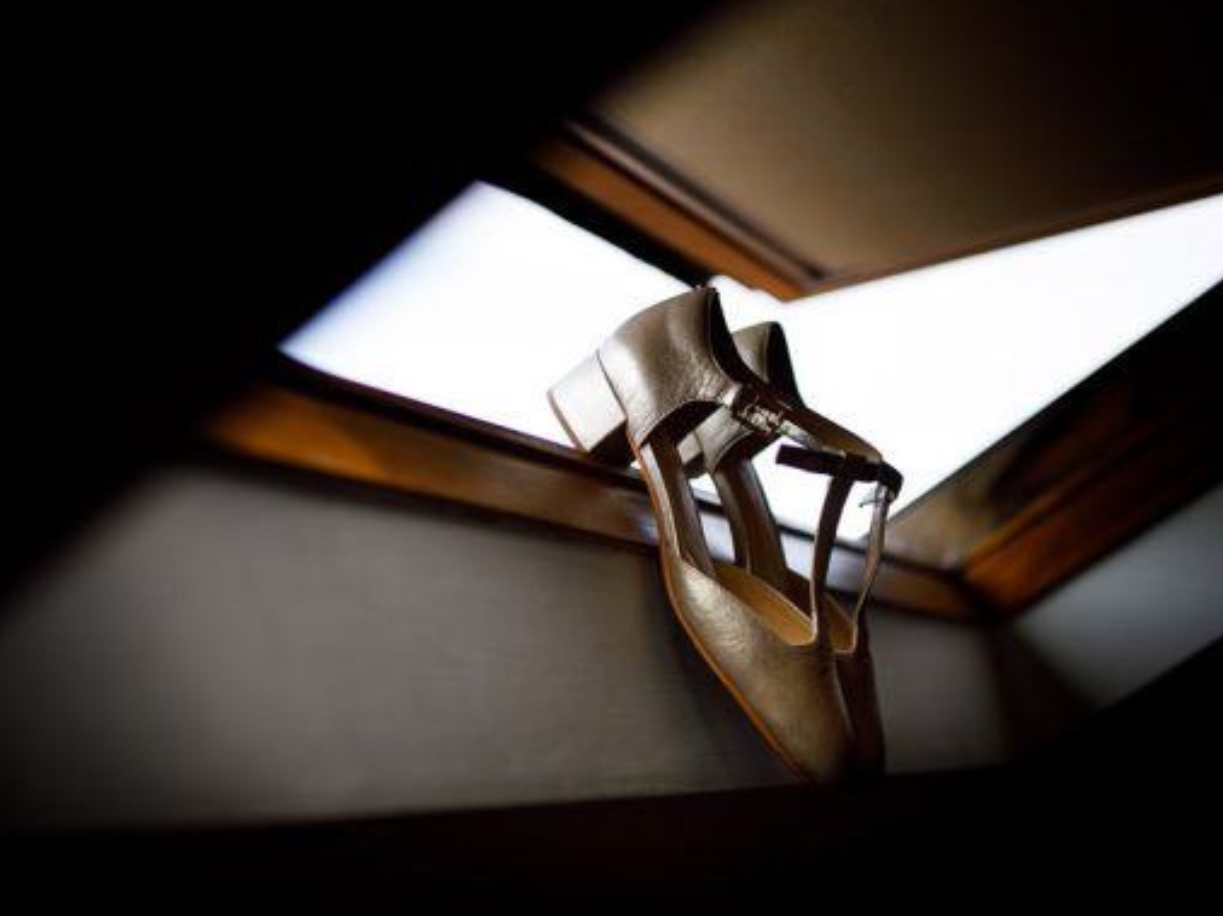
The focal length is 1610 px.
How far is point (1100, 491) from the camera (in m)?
1.17
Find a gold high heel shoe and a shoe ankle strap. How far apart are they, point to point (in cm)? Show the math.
Gold high heel shoe: pixel (699, 588), depth: about 77.4 cm
Shoe ankle strap: pixel (837, 508), depth: about 80.7 cm
Difference in the image plane: about 8.3 cm
Depth difference = 80.7 - 77.4 = 3.3 cm
Distance = sqrt(difference in the image plane^2 + depth difference^2) = sqrt(8.3^2 + 3.3^2) = 8.9 cm
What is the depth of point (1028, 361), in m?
1.12
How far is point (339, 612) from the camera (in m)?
0.62
